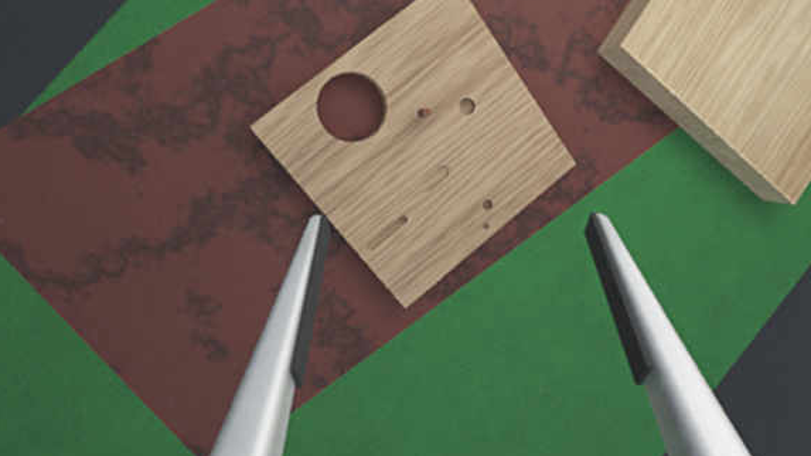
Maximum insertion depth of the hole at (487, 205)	6mm
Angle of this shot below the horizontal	73°
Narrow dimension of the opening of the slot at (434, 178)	11mm
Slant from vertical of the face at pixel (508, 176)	90°
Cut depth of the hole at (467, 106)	7mm
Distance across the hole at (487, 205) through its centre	9mm
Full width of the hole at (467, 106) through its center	13mm
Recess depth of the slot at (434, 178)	4mm
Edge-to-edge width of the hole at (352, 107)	52mm
